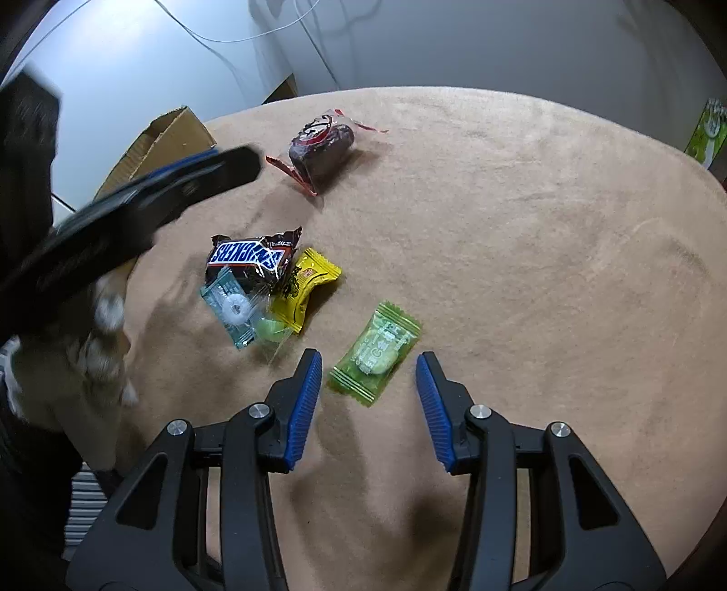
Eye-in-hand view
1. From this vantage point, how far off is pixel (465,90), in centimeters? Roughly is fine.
It's roughly 19 cm from the lens.
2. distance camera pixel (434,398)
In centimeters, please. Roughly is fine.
The depth is 9 cm.
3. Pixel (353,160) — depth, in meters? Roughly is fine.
It's roughly 0.19 m from the lens.
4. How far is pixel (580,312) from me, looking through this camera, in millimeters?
109 mm from the camera.
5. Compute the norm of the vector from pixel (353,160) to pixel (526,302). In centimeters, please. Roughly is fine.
Somewhere around 15 cm.
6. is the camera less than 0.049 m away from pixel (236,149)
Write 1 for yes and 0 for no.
0
